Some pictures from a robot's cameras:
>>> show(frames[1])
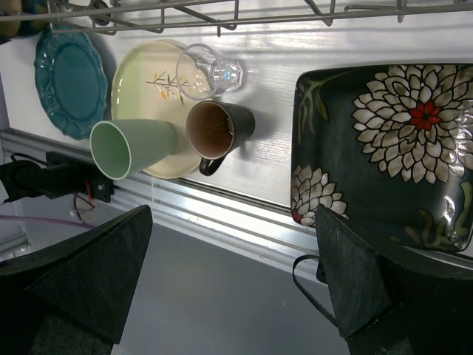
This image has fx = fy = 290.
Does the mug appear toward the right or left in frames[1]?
left
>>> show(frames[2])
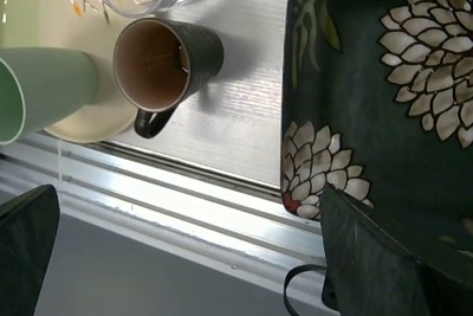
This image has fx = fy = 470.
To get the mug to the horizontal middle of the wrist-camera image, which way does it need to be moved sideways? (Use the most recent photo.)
right
